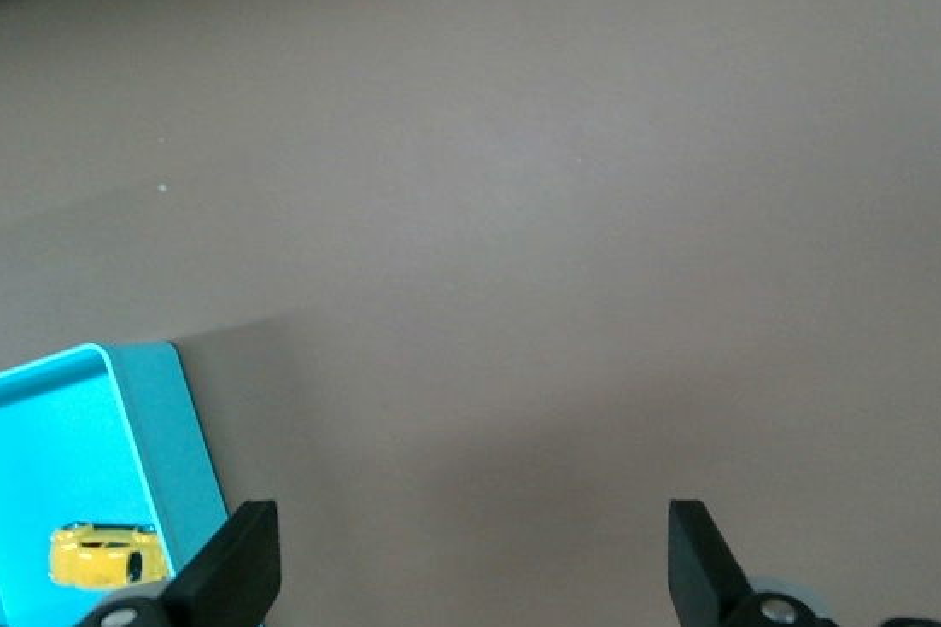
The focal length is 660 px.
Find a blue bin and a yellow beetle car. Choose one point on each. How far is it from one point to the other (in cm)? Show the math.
Blue bin: pixel (81, 434), depth ≈ 59.4 cm
Yellow beetle car: pixel (105, 557), depth ≈ 55.6 cm
Gap across the image ≈ 10.5 cm
Depth gap = 59.4 − 55.6 = 3.8 cm
Distance = √(gap across the image² + depth gap²) = √(10.5² + 3.8²) = 11.2 cm
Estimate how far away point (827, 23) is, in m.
0.550
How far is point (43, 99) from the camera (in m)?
0.589
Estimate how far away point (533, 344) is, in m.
0.567
